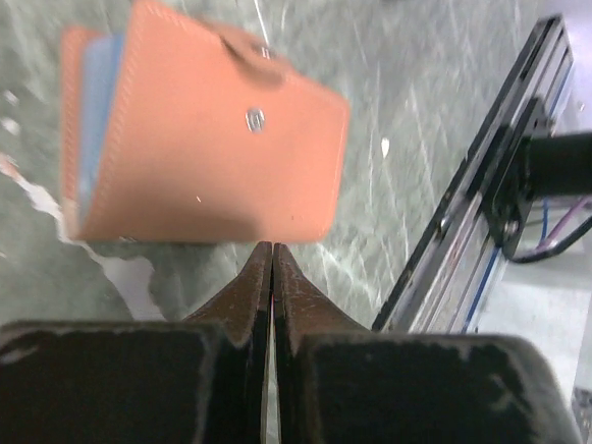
required jaw opening for the card holder @ x=200, y=141 = 78 millimetres
the card holder @ x=200, y=141 distance to camera = 137 millimetres
the card holder @ x=200, y=141 actual length = 116 millimetres
